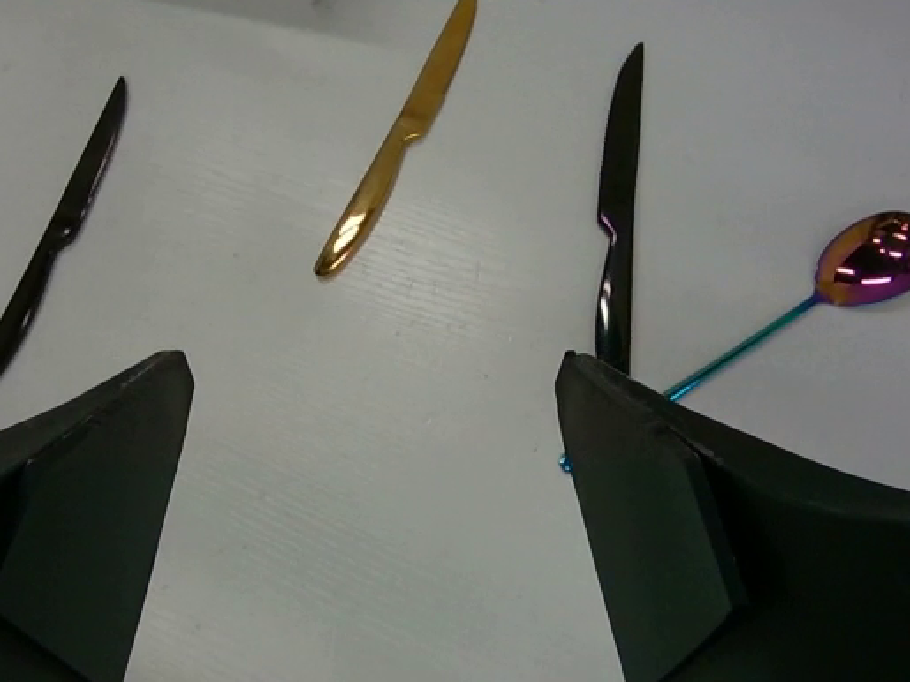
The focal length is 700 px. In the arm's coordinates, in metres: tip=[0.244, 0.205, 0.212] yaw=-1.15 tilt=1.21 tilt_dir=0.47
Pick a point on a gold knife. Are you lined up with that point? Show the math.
Gold knife: pixel (423, 105)
Going straight down, the gripper lands at: (438, 458)
Error right in the image ≈ -0.002 m
Error up in the image ≈ 0.202 m
Image right, in the arm's axes = (cos(yaw), sin(yaw)) = (cos(-1.15), sin(-1.15)) = (0.408, -0.913)
Image up, in the arm's axes = (-sin(yaw), cos(yaw)) = (0.913, 0.408)
Move = error right · image right + error up · image up = -0.002 · (0.408, -0.913) + 0.202 · (0.913, 0.408) = (0.184, 0.084) m
Target = tip + move = (0.244, 0.205) + (0.184, 0.084) = (0.428, 0.289) m
Distance to move = √(0.184² + 0.084²) = 0.202 m
Lined up (within 0.02 m)? 0.202 ≥ 0.02, so no
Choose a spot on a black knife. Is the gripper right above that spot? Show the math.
Black knife: pixel (62, 230)
Going straight down, the gripper lands at: (438, 458)
Error right in the image ≈ -0.222 m
Error up in the image ≈ 0.136 m
Image right, in the arm's axes = (cos(yaw), sin(yaw)) = (cos(-1.15), sin(-1.15)) = (0.408, -0.913)
Image up, in the arm's axes = (-sin(yaw), cos(yaw)) = (0.913, 0.408)
Move = error right · image right + error up · image up = -0.222 · (0.408, -0.913) + 0.136 · (0.913, 0.408) = (0.034, 0.258) m
Target = tip + move = (0.244, 0.205) + (0.034, 0.258) = (0.278, 0.463) m
Distance to move = √(0.034² + 0.258²) = 0.260 m
Lined up (within 0.02 m)? 0.260 ≥ 0.02, so no
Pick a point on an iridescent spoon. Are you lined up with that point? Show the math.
Iridescent spoon: pixel (882, 255)
Going straight down, the gripper lands at: (438, 458)
Error right in the image ≈ 0.213 m
Error up in the image ≈ 0.087 m
Image right, in the arm's axes = (cos(yaw), sin(yaw)) = (cos(-1.15), sin(-1.15)) = (0.408, -0.913)
Image up, in the arm's axes = (-sin(yaw), cos(yaw)) = (0.913, 0.408)
Move = error right · image right + error up · image up = 0.213 · (0.408, -0.913) + 0.087 · (0.913, 0.408) = (0.166, -0.159) m
Target = tip + move = (0.244, 0.205) + (0.166, -0.159) = (0.410, 0.046) m
Distance to move = √(0.166² + (-0.159)²) = 0.230 m
Lined up (within 0.02 m)? 0.230 ≥ 0.02, so no
